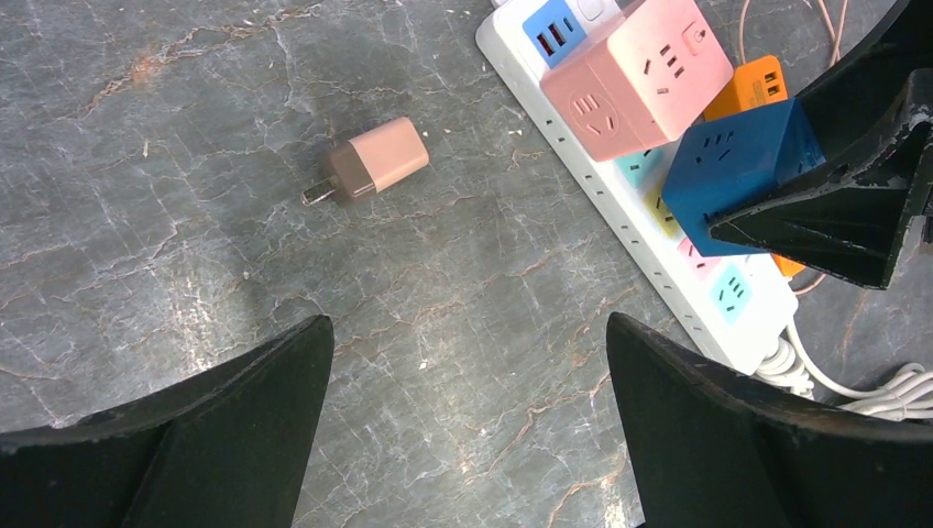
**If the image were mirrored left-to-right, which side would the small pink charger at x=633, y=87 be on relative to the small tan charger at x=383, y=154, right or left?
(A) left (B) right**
(A)

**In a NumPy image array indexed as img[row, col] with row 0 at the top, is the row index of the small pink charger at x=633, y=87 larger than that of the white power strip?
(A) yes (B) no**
(B)

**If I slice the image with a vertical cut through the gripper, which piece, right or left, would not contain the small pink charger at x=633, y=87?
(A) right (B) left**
(B)

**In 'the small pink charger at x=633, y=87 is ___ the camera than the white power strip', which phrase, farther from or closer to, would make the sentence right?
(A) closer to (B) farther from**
(A)

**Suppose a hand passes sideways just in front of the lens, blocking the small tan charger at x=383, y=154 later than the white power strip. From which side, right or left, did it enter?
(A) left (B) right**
(B)

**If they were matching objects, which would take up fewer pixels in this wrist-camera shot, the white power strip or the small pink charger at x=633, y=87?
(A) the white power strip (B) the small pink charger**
(A)

